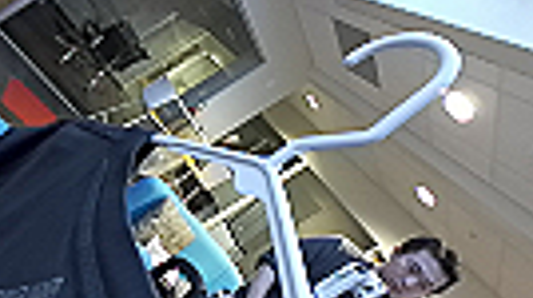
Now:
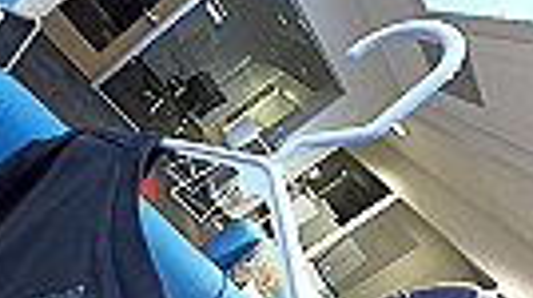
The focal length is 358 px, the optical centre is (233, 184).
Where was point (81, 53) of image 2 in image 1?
out of view
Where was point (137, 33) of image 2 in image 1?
out of view
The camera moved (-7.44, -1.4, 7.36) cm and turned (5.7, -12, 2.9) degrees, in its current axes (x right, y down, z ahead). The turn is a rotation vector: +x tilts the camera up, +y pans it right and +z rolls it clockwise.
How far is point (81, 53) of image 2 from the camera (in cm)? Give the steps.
Match in image 1: out of view, so can't triangulate
Depth ≈ 324.1 cm
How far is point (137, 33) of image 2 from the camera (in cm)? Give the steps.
Match in image 1: out of view, so can't triangulate
Depth ≈ 326.4 cm
